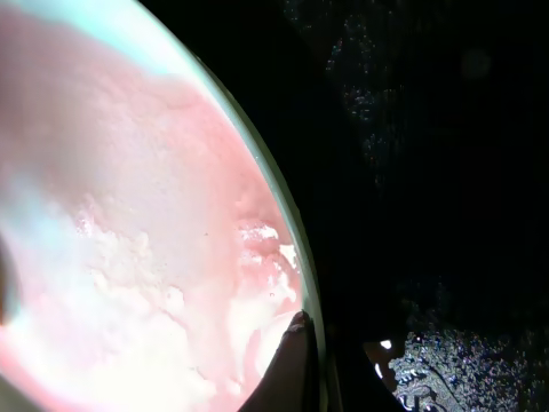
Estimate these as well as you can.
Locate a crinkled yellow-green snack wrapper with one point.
I don't see the crinkled yellow-green snack wrapper anywhere in the frame.

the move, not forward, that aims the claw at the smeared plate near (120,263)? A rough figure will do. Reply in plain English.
To face the smeared plate near (120,263) head-on, the hand should translate 60 millimetres left and 6 millimetres up.

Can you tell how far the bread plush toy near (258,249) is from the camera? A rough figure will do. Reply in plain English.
I can't see the bread plush toy here.

